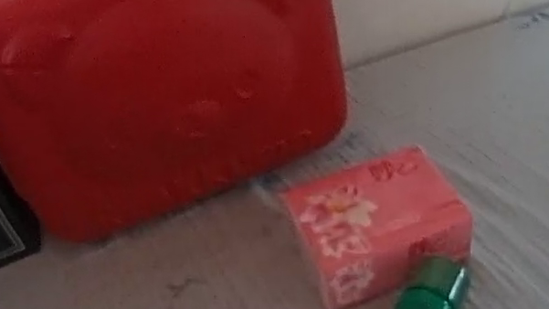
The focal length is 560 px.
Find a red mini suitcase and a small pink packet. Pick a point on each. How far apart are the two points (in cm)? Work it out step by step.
Red mini suitcase: at (147, 67), depth ≈ 37.8 cm
Small pink packet: at (365, 223), depth ≈ 38.1 cm
Offset in the image plane ≈ 18.6 cm
Depth offset = 38.1 − 37.8 = 0.3 cm
Straight-line distance = √(offset in the image plane² + depth offset²) = √(18.6² + 0.3²) = 18.6 cm
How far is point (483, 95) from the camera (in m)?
0.556
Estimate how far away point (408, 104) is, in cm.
56.4
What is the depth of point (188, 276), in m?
0.442
